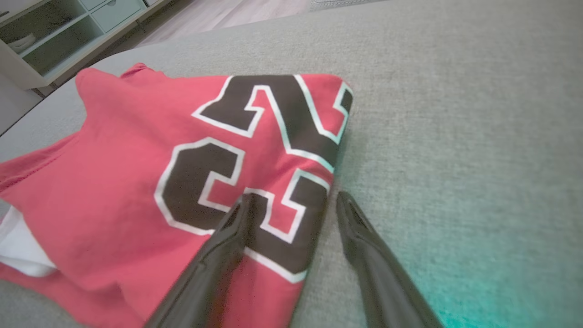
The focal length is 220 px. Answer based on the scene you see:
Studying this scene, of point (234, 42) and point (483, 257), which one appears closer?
point (483, 257)

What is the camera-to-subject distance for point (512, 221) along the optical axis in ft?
0.232

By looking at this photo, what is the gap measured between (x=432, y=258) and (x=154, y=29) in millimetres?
2527

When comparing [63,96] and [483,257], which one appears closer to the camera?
[483,257]

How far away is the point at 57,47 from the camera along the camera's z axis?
4.510 feet

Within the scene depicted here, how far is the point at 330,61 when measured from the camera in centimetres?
14.6

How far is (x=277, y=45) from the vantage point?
182 millimetres

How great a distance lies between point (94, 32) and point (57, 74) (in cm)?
40.3

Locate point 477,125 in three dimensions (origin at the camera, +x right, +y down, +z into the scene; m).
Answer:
(0.078, -0.024, 0.092)

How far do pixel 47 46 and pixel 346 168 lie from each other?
2188 millimetres

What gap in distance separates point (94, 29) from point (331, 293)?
228.3 centimetres

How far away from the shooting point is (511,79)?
3.92 inches

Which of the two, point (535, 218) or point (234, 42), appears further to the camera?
point (234, 42)

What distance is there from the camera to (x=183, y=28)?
5.304ft

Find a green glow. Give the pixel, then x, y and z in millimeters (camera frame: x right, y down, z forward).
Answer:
(478, 282), at (56, 30, 65)

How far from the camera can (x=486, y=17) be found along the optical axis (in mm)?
130

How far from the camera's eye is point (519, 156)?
0.081 m

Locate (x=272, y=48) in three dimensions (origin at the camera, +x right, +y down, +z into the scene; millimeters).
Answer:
(-16, -108, 181)
